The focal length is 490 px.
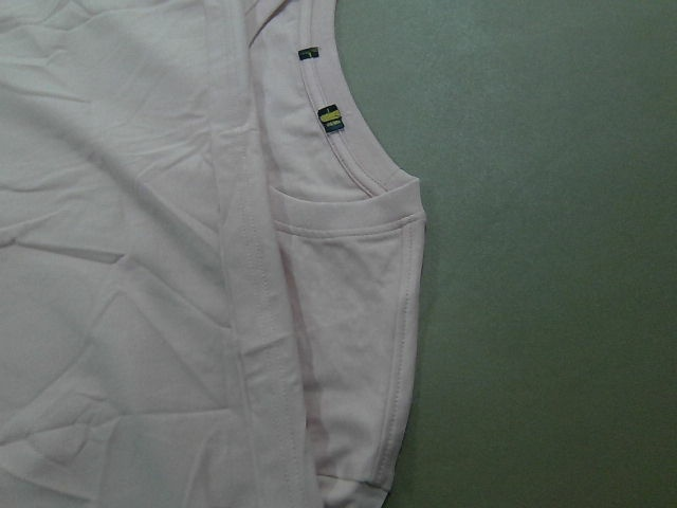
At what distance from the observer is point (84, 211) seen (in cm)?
29.3

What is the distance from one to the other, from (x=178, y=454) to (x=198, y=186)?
0.145 meters

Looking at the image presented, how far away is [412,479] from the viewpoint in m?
0.224

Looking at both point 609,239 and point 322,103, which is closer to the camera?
point 609,239

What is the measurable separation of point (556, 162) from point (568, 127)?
0.072 ft

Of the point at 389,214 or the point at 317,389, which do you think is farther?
the point at 389,214

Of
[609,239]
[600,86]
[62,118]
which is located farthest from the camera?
[62,118]

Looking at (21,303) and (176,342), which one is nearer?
(176,342)

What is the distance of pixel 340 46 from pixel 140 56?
0.133 meters

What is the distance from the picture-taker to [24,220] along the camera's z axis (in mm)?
297

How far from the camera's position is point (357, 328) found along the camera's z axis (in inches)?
9.76

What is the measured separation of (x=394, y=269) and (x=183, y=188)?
13.3 cm

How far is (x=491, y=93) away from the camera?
0.276m

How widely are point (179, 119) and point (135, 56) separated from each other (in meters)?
0.062

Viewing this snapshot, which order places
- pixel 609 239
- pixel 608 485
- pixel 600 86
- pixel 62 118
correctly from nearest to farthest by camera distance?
pixel 608 485, pixel 609 239, pixel 600 86, pixel 62 118

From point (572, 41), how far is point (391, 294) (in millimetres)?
179

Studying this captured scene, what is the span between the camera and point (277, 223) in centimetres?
27.2

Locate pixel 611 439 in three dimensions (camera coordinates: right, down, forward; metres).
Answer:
(0.121, 0.083, 0.216)

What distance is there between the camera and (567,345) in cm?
23.1

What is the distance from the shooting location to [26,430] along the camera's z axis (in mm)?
256

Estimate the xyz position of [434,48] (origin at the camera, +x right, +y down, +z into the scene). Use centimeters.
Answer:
(5.6, -12.1, 29.0)

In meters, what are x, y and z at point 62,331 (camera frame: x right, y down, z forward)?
(-0.154, 0.044, 0.271)

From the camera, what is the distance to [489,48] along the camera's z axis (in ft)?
0.935
